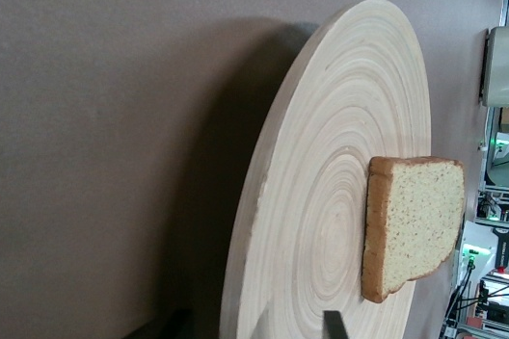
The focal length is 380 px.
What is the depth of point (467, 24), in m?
0.759
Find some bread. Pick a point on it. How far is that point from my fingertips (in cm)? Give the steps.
Where the fingertips would meet: at (258, 328), depth ≈ 16.4 cm
Bread: at (416, 195), depth ≈ 30.7 cm
Ahead = object depth − fingertip depth = 30.7 − 16.4 = 14.3 cm
Right of the fingertips ≈ 12.2 cm
Down from the fingertips ≈ -5.6 cm
Straight-line distance = √(ahead² + right² + down²) = √(14.3² + 12.2² + (-5.6)²) = 19.6 cm
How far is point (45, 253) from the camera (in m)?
0.099
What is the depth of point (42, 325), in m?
0.101
